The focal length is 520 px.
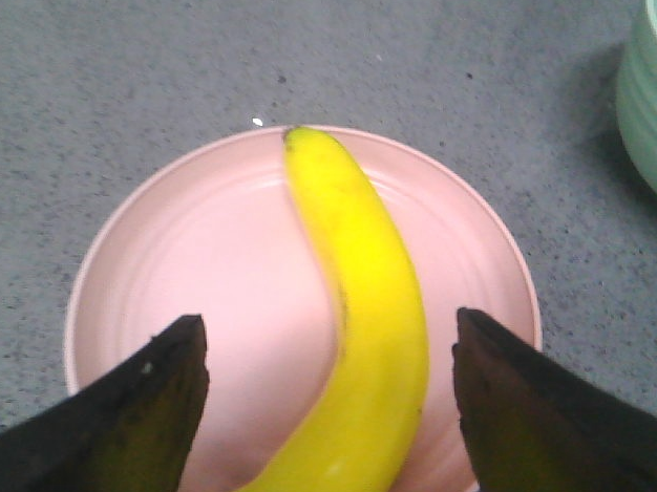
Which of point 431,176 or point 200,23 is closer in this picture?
point 431,176

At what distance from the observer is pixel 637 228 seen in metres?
0.290

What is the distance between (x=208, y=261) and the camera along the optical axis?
0.829 feet

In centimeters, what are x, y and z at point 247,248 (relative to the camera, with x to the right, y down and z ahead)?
(-4.1, 0.1, 25.8)

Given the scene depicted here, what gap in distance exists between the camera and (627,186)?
12.03 inches

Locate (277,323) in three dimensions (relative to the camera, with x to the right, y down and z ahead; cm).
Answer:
(-2.3, 3.6, 24.0)

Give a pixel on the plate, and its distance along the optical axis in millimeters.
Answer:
[194, 299], 243 millimeters

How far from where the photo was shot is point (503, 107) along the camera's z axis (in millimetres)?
334

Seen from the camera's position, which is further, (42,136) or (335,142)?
(42,136)

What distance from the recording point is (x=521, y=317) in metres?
0.231

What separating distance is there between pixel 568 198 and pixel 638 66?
7.7 cm

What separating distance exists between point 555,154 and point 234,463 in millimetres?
249

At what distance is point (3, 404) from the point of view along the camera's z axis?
216mm

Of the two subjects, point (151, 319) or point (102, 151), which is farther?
point (102, 151)

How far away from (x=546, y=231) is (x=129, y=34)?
29.0 cm

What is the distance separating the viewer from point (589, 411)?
74 mm

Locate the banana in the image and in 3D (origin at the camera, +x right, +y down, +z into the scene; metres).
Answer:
(366, 311), at (0.015, 0.025, 0.198)

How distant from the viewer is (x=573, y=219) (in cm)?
28.9

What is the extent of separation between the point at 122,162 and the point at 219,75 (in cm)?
8.9
